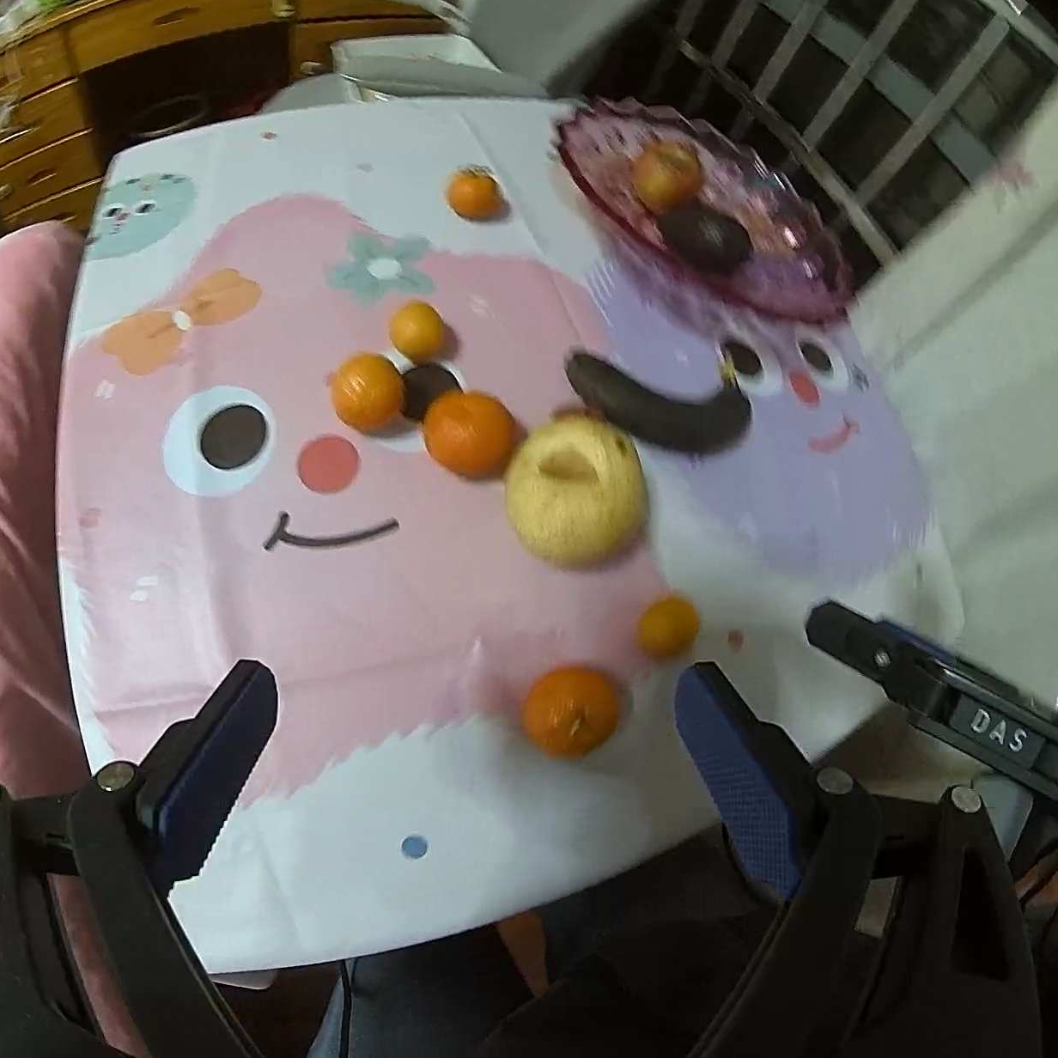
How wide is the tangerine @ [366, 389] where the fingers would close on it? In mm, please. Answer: 38 millimeters
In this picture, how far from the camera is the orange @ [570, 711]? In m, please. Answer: 0.22 meters
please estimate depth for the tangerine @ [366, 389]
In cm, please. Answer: 25 centimeters
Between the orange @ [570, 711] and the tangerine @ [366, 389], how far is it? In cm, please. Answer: 18 centimeters
